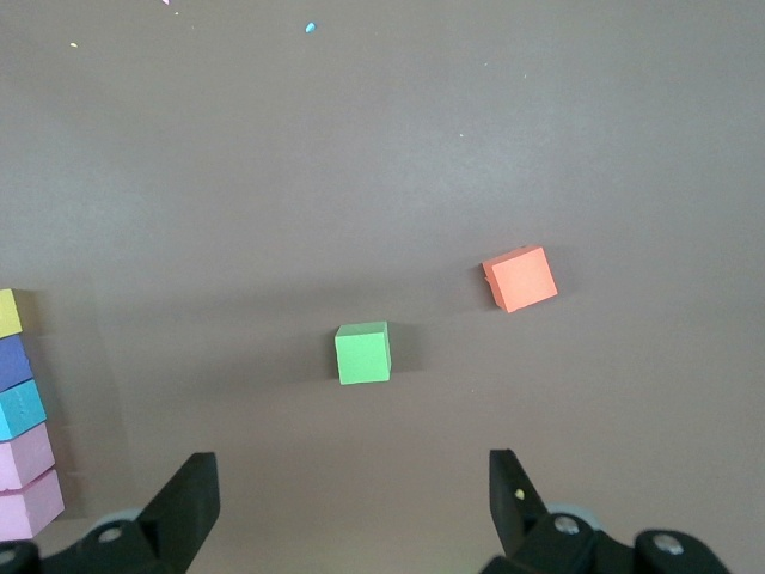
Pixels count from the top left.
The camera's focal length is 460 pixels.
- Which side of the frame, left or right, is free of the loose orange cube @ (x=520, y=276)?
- Left.
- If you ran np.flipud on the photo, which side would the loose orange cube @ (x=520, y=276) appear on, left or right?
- Right.
